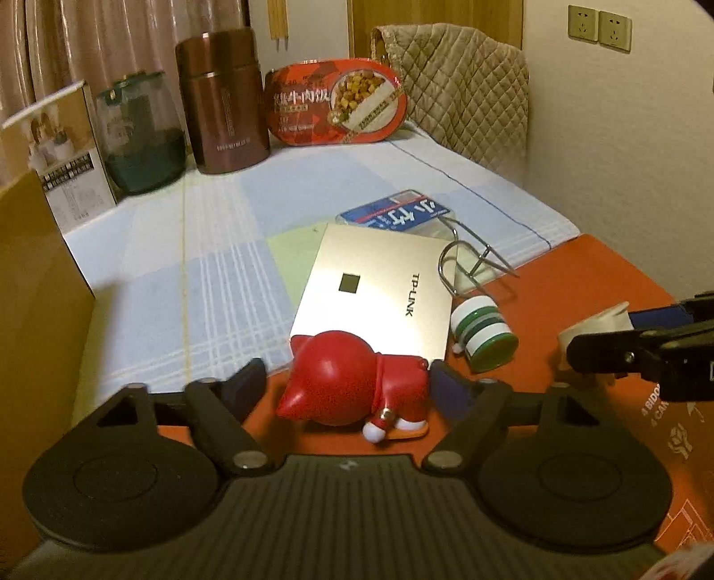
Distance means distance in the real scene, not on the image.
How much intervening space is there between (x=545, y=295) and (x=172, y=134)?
47.4 cm

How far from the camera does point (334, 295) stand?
0.198m

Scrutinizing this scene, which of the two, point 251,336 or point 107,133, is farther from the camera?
point 107,133

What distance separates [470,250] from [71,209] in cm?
48.1

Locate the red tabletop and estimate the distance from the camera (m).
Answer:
[570,285], 0.224 m

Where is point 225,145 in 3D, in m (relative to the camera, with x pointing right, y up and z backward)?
(-0.160, 0.180, -0.386)

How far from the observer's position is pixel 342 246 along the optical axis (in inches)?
8.45

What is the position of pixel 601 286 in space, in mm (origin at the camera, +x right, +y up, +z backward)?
(212, -3, -220)

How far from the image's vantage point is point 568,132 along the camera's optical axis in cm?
63.2

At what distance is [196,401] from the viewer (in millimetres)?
82

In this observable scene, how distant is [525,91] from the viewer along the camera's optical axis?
2.024 ft

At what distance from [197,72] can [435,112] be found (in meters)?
0.427

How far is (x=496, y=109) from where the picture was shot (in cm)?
61.7

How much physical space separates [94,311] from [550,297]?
0.368m

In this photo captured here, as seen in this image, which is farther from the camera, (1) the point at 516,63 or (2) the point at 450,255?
(1) the point at 516,63

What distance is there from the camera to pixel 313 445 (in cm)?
15.0

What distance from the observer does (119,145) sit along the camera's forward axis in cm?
33.1

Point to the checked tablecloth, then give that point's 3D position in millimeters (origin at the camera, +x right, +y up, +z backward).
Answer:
(214,249), at (-119, 30, -277)
